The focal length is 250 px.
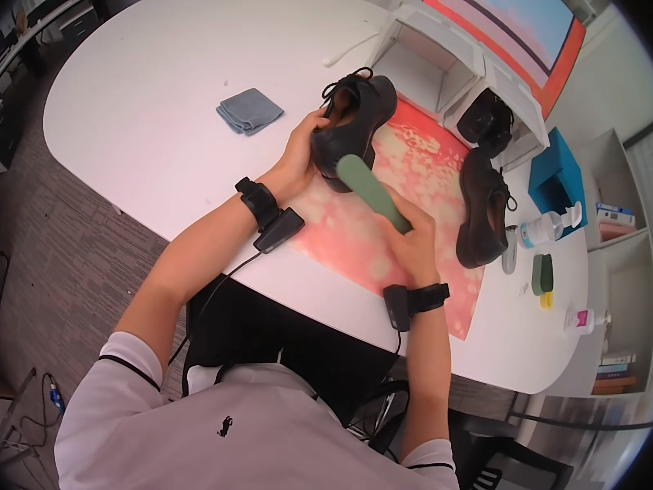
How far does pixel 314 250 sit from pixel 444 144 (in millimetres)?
403

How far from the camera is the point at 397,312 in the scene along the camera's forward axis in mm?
352

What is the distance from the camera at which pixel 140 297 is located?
8.68 inches

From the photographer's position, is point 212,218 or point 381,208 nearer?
point 212,218

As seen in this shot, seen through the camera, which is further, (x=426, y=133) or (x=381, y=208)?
(x=426, y=133)

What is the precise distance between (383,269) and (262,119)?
32.5 centimetres

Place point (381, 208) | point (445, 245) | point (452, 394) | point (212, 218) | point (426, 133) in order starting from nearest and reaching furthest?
point (212, 218), point (381, 208), point (445, 245), point (426, 133), point (452, 394)

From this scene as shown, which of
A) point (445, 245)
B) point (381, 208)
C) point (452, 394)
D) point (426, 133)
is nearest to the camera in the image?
point (381, 208)

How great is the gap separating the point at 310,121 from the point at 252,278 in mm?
234

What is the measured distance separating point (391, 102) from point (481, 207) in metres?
0.25

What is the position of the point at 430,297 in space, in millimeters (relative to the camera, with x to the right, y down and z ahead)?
(152, 75, 337)

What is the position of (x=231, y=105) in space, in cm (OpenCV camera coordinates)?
(-16.8, -25.1, 37.5)

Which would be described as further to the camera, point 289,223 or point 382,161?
point 382,161

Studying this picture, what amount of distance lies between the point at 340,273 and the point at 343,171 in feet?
0.49

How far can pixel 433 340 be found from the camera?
32.7cm

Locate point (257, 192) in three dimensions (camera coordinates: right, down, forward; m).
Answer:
(-0.087, -0.066, 0.304)

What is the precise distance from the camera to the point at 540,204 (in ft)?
1.79

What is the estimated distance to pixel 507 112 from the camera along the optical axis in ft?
1.56

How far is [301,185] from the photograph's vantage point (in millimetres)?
351

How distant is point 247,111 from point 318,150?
19.4 centimetres

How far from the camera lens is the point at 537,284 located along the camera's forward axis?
0.47m

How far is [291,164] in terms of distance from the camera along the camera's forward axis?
31.6 centimetres

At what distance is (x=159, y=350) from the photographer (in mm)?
195
